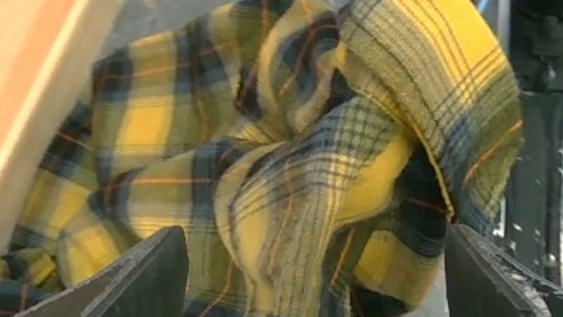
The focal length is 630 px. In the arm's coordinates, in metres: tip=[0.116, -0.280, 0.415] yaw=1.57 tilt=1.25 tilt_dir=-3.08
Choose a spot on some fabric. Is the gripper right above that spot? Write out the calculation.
Fabric: at (314, 143)
Spot straight below the gripper: (328, 249)
Offset right in the picture ≈ -0.003 m
Offset up in the picture ≈ 0.029 m
Picture right, in the arm's axes = (cos(yaw), sin(yaw)) = (cos(1.57), sin(1.57)) = (0.001, 1.000)
Picture up, in the arm's axes = (-sin(yaw), cos(yaw)) = (-1.000, 0.001)
Move = offset right × picture right + offset up × picture up = -0.003 × (0.001, 1.000) + 0.029 × (-1.000, 0.001) = (-0.029, -0.003) m
Target = tip + move = (0.116, -0.280) + (-0.029, -0.003) = (0.087, -0.283) m
Length of the move = √((-0.029)² + (-0.003)²) = 0.029 m
Lined up (within 0.02 m)? 0.029 ≥ 0.02, so no
